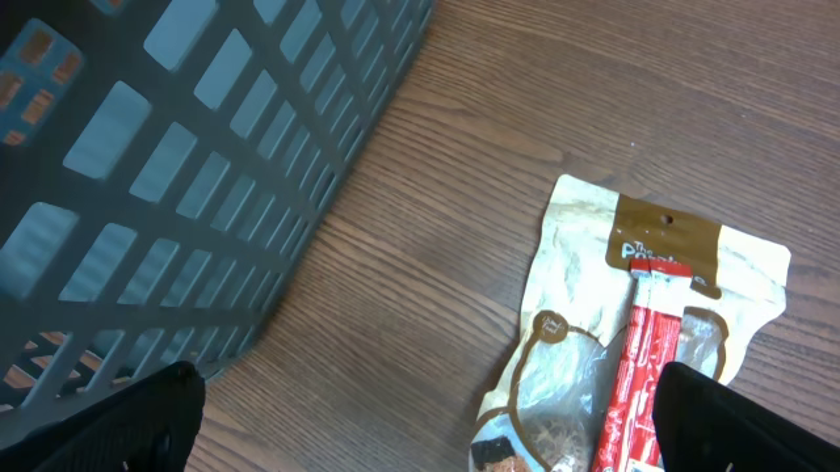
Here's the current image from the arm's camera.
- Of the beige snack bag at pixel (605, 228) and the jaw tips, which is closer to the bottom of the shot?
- the jaw tips
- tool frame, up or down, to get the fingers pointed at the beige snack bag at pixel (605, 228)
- down
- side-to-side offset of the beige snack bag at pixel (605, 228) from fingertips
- right by 127 mm
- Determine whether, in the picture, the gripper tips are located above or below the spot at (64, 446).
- above
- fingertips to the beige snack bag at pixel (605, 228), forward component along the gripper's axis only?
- 196 mm
